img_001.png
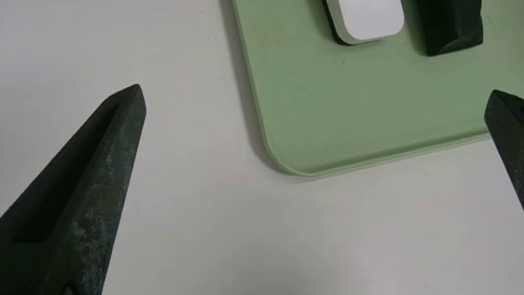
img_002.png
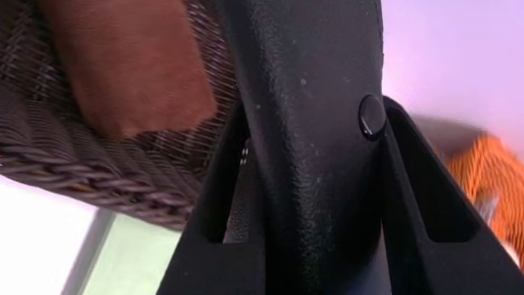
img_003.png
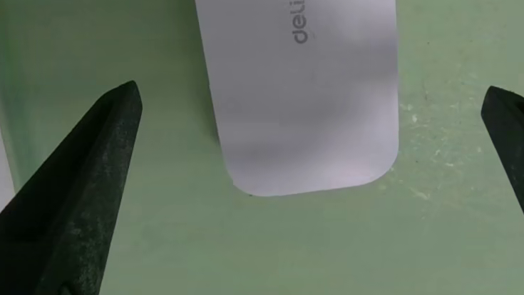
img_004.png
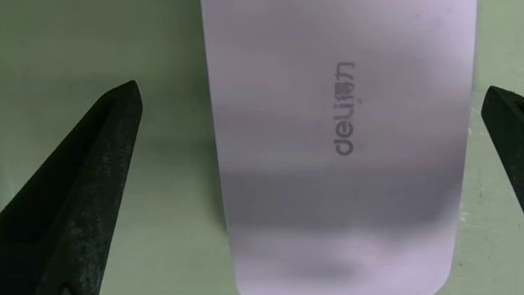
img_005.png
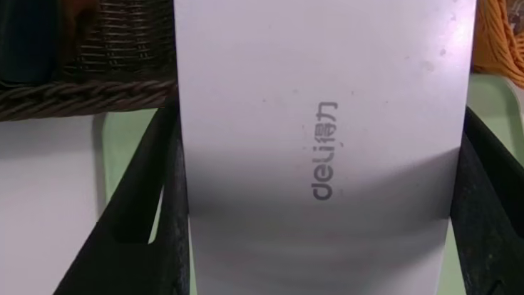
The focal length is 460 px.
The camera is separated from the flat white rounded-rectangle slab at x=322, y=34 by 9.6 cm.
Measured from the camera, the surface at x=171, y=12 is 35.6 cm away.
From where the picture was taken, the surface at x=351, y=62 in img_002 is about 9.5 cm away.
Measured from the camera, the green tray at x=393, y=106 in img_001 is 38.4 cm away.
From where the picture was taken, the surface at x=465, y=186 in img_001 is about 39.8 cm away.
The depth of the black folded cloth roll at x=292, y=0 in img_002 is 8.3 cm.
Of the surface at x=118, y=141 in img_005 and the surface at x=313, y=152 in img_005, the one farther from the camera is the surface at x=118, y=141 in img_005.
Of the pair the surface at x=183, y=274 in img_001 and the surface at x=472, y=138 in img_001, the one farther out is the surface at x=472, y=138 in img_001.
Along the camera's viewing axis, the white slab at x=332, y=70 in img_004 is 10.1 cm out.
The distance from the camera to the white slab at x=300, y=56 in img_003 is 14.1 cm.
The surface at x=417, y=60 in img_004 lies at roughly 10.0 cm from the camera.
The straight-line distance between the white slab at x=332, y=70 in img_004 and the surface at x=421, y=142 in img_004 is 2.8 cm.
